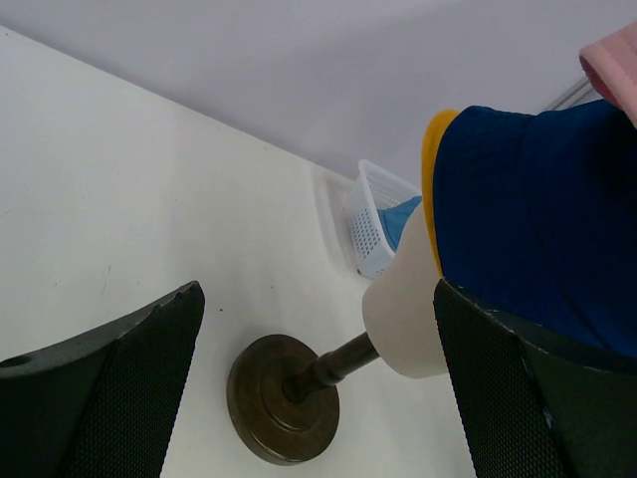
Pixel 59,128 is how far from pixel 324,126, in inches? Reply in plain English.
Straight-line distance, pixel 324,126 to pixel 59,128: 19.7 inches.
How much further from the lens than pixel 135,369 is pixel 7,216, in inches? Reply in plain English.
The extra depth of pixel 7,216 over pixel 135,369 is 12.4 inches.
Compute the depth of pixel 137,219 in camera coordinates. (in inches) Reply in plain English.
Pixel 137,219 appears at a camera distance of 20.1 inches.
Who's farther from the camera here, pixel 324,126 or pixel 59,128? Reply in plain English.
As for pixel 324,126 and pixel 59,128, the farther away is pixel 324,126.
how far is pixel 483,379 from pixel 135,369 in real life
(in inches) Reply in plain English.
The distance of pixel 135,369 from pixel 483,379 is about 3.6 inches.
Work out how far pixel 483,379 is from the camera's viewpoint. (in inches) Reply in plain English.
The depth of pixel 483,379 is 4.1 inches.
